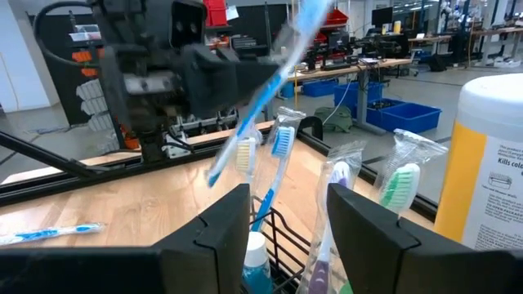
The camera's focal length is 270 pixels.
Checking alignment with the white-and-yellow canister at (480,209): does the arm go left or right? Going by the photo, right.
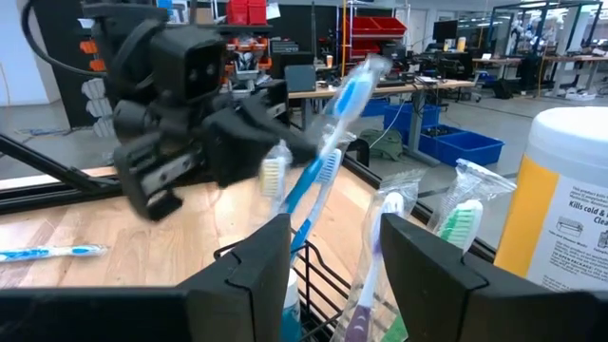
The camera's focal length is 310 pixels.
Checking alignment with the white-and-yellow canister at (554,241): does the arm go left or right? Going by the photo, right.
